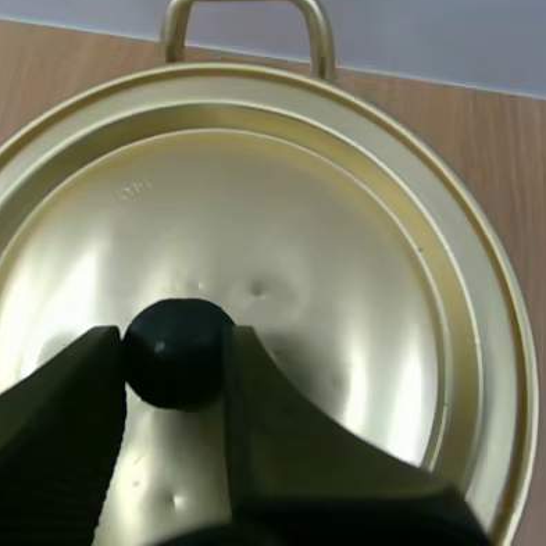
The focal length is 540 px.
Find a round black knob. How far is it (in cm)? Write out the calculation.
Location: (177, 350)
Edge pixels: (165, 407), (183, 299)
Size in the image = sqrt((183 - 165)^2 + (407 - 299)^2) = 109 px
Real size: about 2.5 cm
Distance = focal length * real size / size in the image = 540 * 2.5 / 109 = 12.4 cm
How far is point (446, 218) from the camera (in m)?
0.15
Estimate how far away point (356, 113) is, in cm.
15.2
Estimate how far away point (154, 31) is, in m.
0.25
